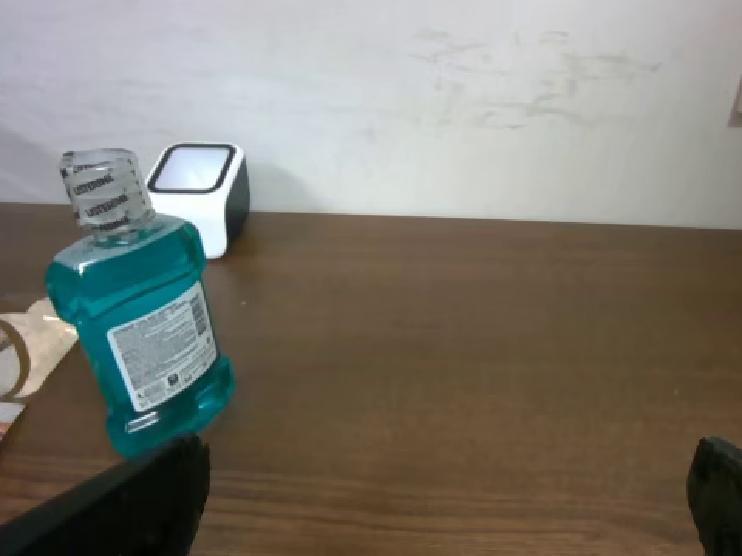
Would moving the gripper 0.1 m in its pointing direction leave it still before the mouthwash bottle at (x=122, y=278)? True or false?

true

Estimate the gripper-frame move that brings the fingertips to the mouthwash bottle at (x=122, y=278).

left by 161 mm, down by 32 mm and forward by 151 mm

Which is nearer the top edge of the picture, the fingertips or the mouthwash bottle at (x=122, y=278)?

the mouthwash bottle at (x=122, y=278)

